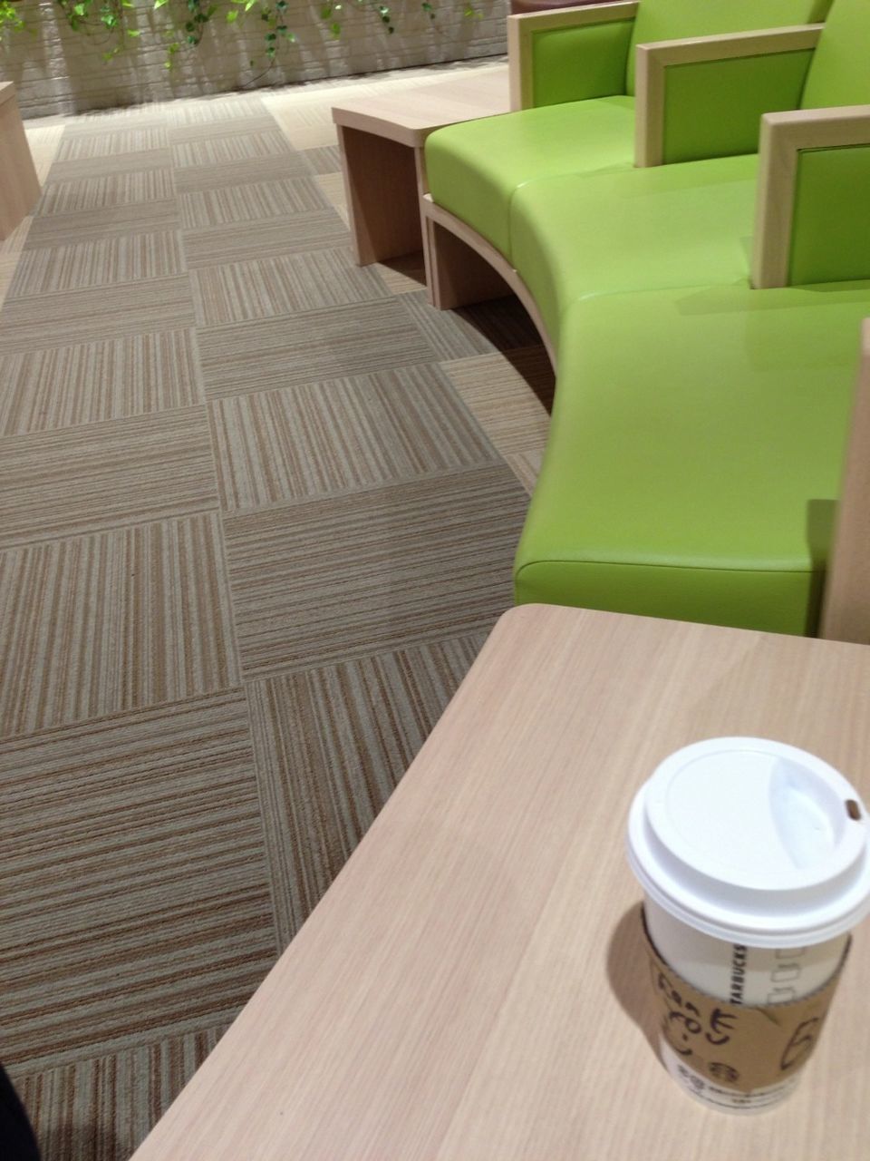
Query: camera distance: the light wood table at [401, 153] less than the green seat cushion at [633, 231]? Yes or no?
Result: no
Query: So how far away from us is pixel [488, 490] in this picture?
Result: Estimated at 9.9 ft.
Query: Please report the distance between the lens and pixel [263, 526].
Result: 9.8 ft or so.
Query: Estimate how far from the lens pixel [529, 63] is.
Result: Approximately 12.1 ft.
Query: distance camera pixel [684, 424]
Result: 7.2 ft, roughly.
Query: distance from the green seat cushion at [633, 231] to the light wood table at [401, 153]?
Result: It's about 5.0 ft.
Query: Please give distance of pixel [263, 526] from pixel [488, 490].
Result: Close to 1.5 ft.
